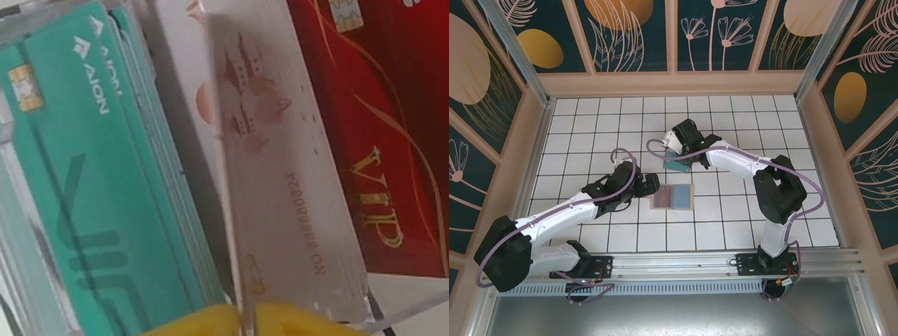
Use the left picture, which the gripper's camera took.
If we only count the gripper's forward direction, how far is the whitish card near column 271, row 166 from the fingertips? 42 millimetres
